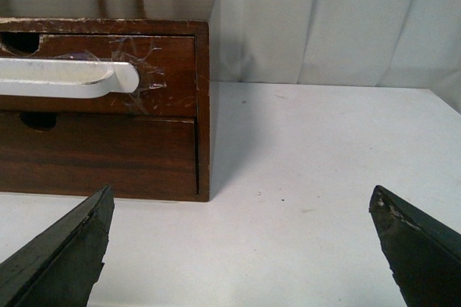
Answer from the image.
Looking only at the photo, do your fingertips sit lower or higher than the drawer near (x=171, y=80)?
Lower
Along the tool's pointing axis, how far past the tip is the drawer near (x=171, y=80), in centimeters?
Around 19.4 cm
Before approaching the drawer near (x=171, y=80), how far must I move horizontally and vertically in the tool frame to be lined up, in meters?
Left 0.044 m, then down 0.042 m
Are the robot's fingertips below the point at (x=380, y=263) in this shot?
No
